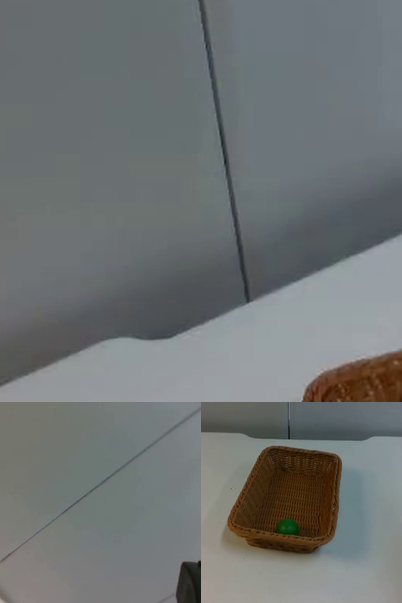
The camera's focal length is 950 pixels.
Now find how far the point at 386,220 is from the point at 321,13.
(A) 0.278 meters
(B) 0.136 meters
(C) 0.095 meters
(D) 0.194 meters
(A) 0.278 meters
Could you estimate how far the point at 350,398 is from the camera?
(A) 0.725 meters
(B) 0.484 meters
(A) 0.725 meters
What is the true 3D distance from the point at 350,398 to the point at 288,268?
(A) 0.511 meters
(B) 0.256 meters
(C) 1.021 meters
(B) 0.256 meters
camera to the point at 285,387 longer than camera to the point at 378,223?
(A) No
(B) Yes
(A) No
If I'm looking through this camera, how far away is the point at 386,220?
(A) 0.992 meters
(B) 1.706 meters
(A) 0.992 meters
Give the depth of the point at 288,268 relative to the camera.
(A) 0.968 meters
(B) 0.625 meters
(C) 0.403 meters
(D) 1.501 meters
(A) 0.968 meters
